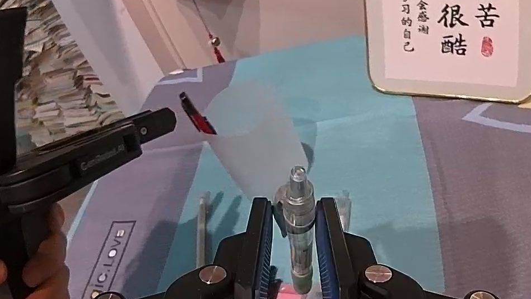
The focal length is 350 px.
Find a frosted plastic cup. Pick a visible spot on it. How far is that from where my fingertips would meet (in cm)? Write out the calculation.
Where the fingertips would meet: pixel (295, 213), depth: about 12.9 cm
Frosted plastic cup: pixel (256, 143), depth: about 27.0 cm
Forward = object depth - fingertip depth = 27.0 - 12.9 = 14.1 cm
Right of the fingertips: about -3.0 cm
Down from the fingertips: about -1.7 cm
Straight-line distance = sqrt(forward^2 + right^2 + down^2) = sqrt(14.1^2 + (-3.0)^2 + (-1.7)^2) = 14.5 cm
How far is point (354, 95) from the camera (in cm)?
39.8
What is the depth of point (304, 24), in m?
0.720
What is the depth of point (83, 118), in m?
1.142
